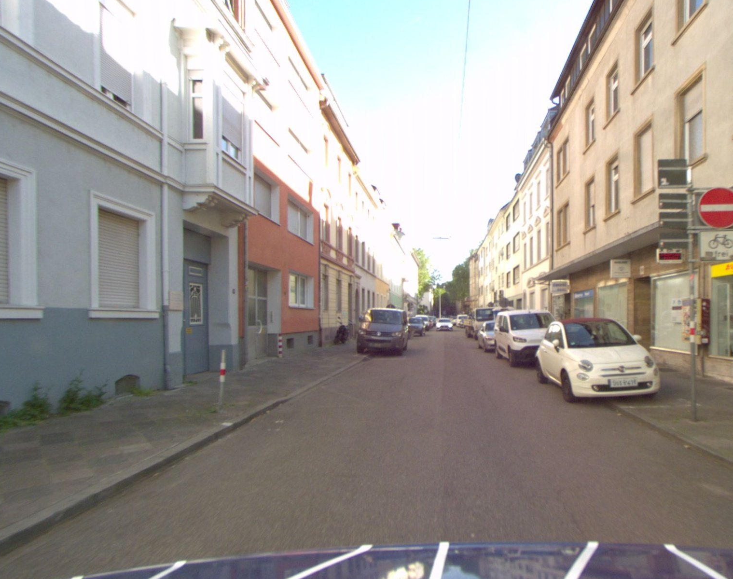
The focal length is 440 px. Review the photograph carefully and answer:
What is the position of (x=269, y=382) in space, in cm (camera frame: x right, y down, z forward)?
(-229, 236, 1148)

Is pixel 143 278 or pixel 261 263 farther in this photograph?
pixel 261 263

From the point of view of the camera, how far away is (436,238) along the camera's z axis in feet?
110

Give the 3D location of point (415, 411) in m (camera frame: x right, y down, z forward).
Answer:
(0.93, 2.17, 7.64)

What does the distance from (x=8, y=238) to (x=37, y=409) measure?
7.81ft

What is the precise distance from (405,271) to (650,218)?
51916mm

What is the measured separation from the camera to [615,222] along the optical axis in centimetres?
1444

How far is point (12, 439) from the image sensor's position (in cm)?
650

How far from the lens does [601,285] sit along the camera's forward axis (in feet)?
51.2

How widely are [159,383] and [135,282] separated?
6.72ft

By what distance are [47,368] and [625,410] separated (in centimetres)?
879

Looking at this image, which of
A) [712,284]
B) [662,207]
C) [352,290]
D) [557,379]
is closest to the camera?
[662,207]

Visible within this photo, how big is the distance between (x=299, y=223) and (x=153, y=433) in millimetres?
13232

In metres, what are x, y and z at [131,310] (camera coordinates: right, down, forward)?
(-4.33, 0.44, 9.38)

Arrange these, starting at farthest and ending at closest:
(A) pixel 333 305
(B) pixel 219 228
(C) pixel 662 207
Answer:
(A) pixel 333 305, (B) pixel 219 228, (C) pixel 662 207

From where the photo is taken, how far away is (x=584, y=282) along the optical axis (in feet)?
58.1

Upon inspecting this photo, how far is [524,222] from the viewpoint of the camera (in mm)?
33301

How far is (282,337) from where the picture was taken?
52.6ft

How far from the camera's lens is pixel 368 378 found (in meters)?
12.3

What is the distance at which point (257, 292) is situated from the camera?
15612 millimetres

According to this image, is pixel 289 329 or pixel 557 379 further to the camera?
pixel 289 329

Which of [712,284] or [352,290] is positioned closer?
[712,284]

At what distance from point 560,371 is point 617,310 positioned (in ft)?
28.4
